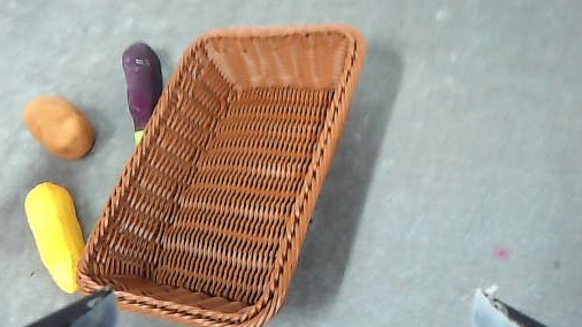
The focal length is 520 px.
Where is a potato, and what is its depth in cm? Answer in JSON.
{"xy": [63, 129], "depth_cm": 55.1}
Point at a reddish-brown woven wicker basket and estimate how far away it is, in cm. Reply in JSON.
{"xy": [197, 237], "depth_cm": 46.2}
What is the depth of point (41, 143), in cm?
57.0
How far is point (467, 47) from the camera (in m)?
0.488
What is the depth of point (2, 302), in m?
0.519
